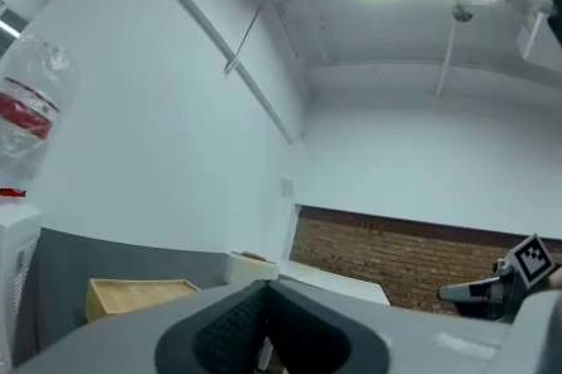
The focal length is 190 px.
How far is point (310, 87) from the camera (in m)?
2.23
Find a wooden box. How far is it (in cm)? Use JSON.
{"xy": [137, 297], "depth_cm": 25.8}
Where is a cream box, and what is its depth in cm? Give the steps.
Location: (251, 265)
Opposite edges: (227, 268), (277, 268)
Apparent size = 277 - 227 = 50 px
True size ~ 18.6 cm
Depth = focal length * true size / apparent size = 190 * 18.6 / 50 = 70.7 cm
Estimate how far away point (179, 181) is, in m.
0.96
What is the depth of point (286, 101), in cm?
176.2
